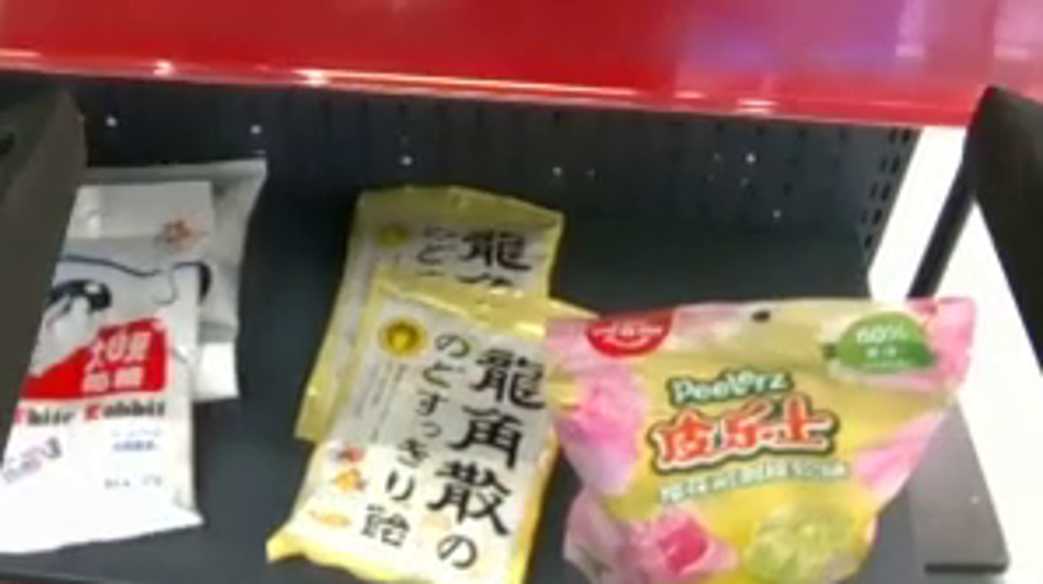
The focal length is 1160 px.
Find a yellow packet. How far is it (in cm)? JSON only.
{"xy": [439, 452], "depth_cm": 62.9}
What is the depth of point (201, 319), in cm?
67.5
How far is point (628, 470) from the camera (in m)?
0.517
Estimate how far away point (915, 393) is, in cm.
49.1
